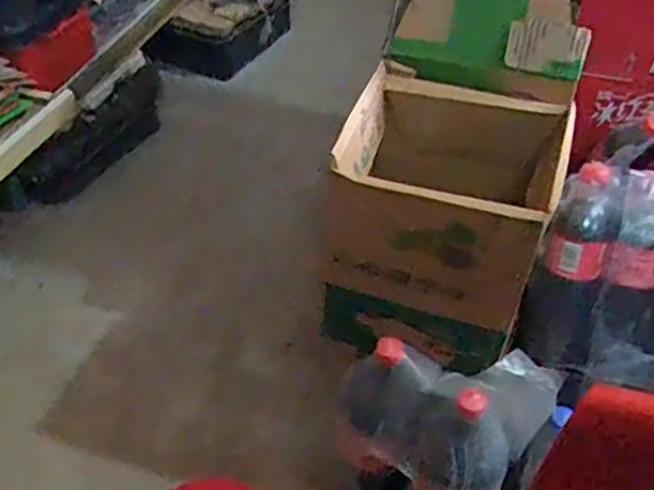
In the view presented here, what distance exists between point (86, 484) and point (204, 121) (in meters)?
0.837

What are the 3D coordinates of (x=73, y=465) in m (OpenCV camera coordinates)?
(-0.364, 0.317, 1.034)

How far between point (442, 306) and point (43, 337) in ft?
2.297

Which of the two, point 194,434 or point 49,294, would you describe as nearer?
point 194,434

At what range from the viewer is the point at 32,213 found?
1.370 metres

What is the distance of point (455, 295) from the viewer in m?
0.798

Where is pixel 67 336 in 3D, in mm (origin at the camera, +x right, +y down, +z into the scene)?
(-423, 149, 1177)

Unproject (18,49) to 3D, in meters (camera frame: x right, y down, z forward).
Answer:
(-0.533, -0.338, 1.248)

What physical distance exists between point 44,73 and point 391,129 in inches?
28.23

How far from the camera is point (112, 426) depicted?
1.088 metres

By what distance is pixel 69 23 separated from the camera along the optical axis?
1.310m

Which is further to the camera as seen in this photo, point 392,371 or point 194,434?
point 194,434

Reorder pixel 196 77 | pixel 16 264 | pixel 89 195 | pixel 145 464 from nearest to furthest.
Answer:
pixel 145 464
pixel 16 264
pixel 89 195
pixel 196 77

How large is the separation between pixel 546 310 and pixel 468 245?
0.491ft

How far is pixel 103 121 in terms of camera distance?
1.455m

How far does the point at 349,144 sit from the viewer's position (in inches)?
29.83

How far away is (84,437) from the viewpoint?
1076mm

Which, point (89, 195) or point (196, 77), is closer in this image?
point (89, 195)

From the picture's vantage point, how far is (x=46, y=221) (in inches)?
54.41

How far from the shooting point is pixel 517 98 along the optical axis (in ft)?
2.714

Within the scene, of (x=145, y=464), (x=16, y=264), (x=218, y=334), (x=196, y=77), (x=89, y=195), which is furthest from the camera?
(x=196, y=77)

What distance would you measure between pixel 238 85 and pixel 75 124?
49.1 centimetres

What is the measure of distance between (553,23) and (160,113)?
3.270 ft
